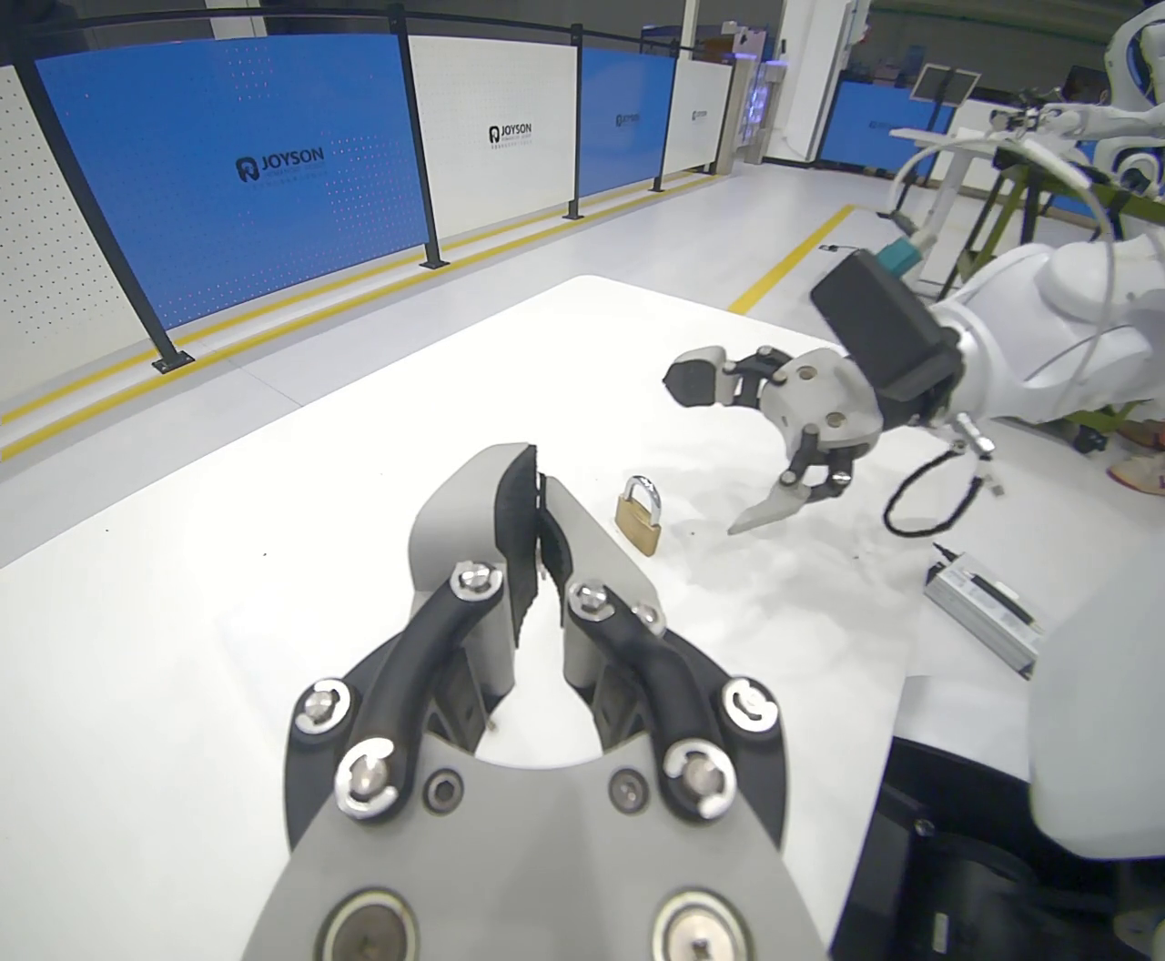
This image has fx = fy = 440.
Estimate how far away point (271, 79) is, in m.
1.548
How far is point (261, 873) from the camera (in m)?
0.201
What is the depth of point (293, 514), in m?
0.375
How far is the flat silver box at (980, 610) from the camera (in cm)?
94.7
